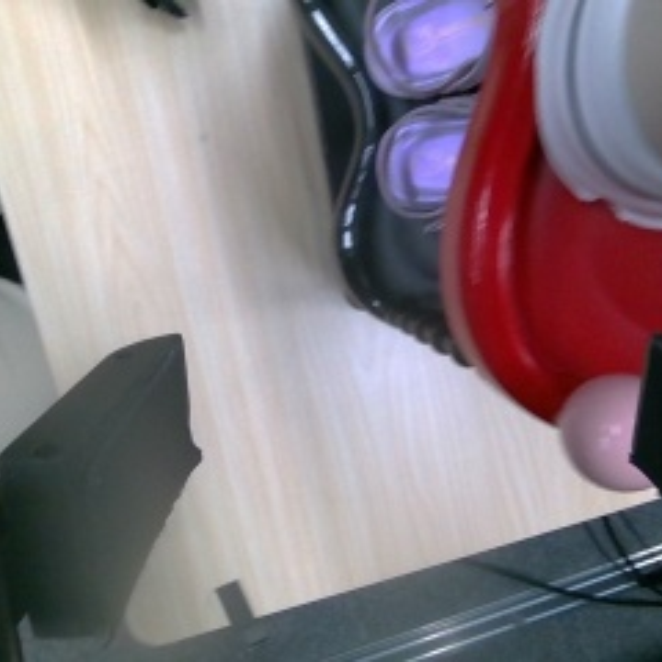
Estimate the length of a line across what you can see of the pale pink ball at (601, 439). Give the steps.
True span ≈ 2.8 cm
Edge pixels: (596, 379), (605, 486)
Apparent span = √((605 - 596)² + (486 - 379)²) = 107 px
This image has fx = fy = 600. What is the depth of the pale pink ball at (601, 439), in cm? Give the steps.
Distance from the camera = focal length × true span / apparent span = 600 × 2.8 / 107 = 15.7 cm
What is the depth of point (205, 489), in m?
0.491
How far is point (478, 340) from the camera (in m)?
0.174
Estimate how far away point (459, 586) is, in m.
1.279
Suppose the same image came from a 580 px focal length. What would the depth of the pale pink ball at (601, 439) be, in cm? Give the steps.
Distance from the camera = focal length × true span / apparent span = 580 × 2.8 / 107 = 15.2 cm
